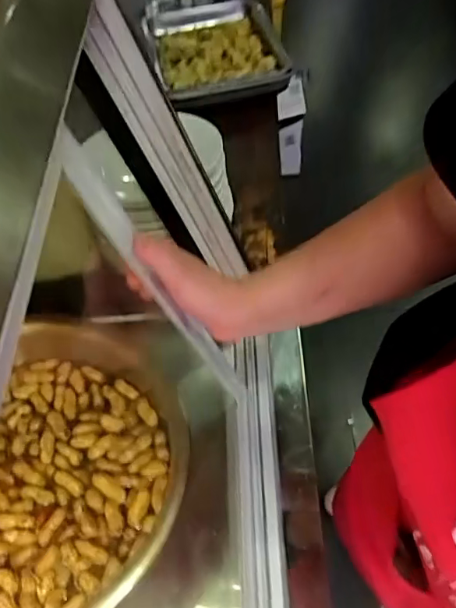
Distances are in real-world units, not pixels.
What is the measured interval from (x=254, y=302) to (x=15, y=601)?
0.397 metres

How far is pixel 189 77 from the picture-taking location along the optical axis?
1.079 m

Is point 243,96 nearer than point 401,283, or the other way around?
point 401,283

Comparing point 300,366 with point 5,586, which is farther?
point 300,366

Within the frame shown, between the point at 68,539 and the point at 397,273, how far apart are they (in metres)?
0.433

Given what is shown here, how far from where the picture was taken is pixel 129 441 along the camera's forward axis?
571mm

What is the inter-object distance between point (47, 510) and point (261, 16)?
1.093 metres

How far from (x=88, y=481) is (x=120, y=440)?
62 millimetres

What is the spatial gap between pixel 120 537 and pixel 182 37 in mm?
1060

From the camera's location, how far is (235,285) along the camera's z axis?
0.446 meters

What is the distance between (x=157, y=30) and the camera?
1.228 m

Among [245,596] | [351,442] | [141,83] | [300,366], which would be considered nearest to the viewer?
[245,596]

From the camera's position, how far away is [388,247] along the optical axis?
0.440 m

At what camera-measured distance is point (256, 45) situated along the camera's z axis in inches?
45.16

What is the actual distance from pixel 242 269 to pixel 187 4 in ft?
2.575

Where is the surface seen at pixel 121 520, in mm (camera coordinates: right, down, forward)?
(-121, 246, 513)

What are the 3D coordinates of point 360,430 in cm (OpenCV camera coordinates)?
(38.1, 37.3, 136.9)

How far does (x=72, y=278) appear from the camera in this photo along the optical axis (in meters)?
0.799

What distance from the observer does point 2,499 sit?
1.745 ft

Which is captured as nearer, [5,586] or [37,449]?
[5,586]

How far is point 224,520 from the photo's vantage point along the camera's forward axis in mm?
641

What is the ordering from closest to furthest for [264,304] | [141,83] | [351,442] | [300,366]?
[264,304] < [141,83] < [300,366] < [351,442]

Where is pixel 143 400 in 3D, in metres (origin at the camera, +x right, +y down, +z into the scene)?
(-0.109, 0.128, 0.618)
